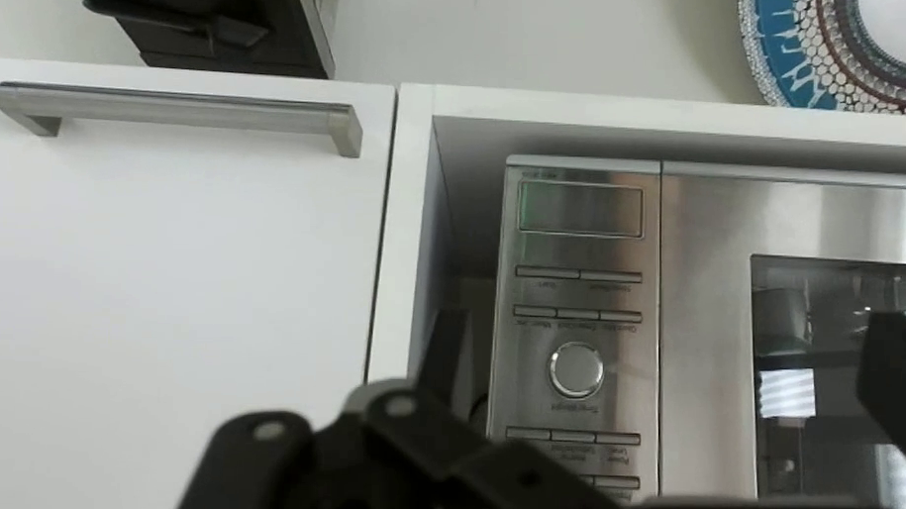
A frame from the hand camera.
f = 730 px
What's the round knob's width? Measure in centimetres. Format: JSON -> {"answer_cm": 2.8}
